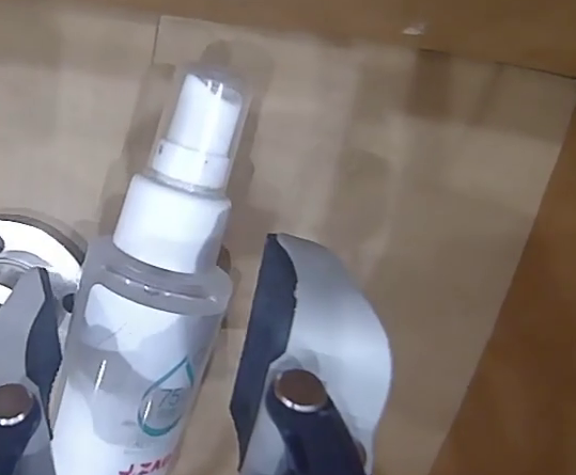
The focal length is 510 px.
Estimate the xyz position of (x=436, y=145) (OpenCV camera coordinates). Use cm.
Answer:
(4.3, -2.7, 17.0)

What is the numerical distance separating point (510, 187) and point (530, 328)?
0.04 metres

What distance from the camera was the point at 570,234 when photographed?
0.561 feet

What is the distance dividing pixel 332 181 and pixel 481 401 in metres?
0.09

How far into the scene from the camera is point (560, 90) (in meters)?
0.17

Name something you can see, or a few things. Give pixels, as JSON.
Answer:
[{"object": "small white-capped spray bottle", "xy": [136, 398]}]

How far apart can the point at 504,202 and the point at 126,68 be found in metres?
0.12

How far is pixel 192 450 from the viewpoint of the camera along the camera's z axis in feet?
0.59

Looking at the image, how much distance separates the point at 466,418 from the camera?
0.19m

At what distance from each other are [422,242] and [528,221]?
0.04 meters

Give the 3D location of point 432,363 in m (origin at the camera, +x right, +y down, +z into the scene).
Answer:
(0.047, 0.043, 0.185)

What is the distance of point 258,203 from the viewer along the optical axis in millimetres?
163

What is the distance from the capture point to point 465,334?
0.609 ft

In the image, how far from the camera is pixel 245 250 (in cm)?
16.6

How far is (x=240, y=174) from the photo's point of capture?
0.527 feet
